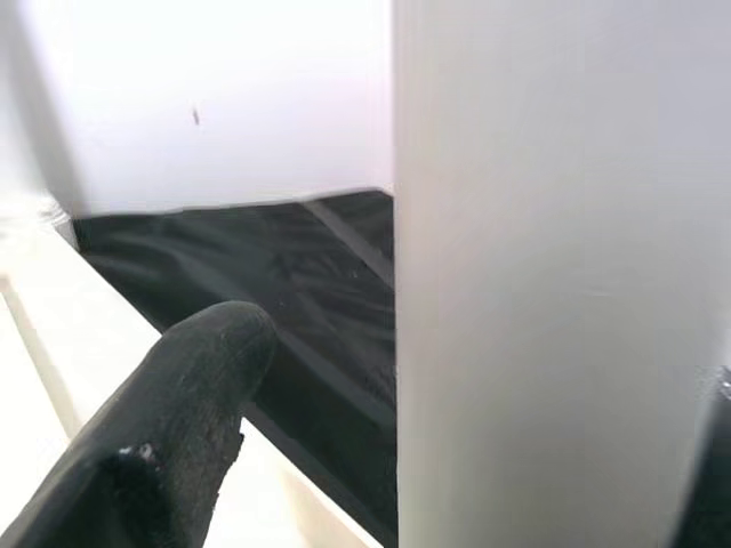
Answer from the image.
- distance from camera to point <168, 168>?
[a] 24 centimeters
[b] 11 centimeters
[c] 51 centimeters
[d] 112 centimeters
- c
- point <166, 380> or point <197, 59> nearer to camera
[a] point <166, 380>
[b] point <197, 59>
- a
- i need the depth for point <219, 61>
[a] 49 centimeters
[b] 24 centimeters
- a
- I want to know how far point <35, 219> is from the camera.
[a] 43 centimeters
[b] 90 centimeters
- a
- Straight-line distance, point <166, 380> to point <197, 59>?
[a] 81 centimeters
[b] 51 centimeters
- b
